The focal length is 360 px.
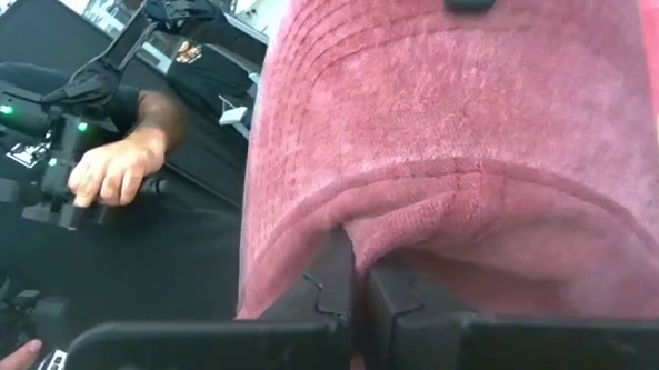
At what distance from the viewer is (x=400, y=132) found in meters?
0.095

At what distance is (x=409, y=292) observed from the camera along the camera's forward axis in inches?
2.64

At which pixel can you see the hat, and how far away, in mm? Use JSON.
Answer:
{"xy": [465, 126], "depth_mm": 93}

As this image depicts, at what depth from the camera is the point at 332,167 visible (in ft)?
0.328

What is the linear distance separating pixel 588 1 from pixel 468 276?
0.284 feet

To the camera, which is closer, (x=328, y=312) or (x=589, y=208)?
(x=328, y=312)

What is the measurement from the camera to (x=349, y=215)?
0.312 feet

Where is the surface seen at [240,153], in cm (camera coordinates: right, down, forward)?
(-62.0, -21.7, 248.9)

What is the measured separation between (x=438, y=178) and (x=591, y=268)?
2.02 inches

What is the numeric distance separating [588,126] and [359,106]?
0.205 feet

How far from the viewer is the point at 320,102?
0.108 m

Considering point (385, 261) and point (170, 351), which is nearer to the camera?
point (170, 351)

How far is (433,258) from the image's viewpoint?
0.322 ft

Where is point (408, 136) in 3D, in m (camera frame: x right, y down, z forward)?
(0.020, -0.013, 0.094)

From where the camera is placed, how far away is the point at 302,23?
11.5 centimetres

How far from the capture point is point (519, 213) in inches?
3.53

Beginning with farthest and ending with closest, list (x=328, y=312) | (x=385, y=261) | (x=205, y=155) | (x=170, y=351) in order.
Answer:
(x=205, y=155) → (x=385, y=261) → (x=328, y=312) → (x=170, y=351)
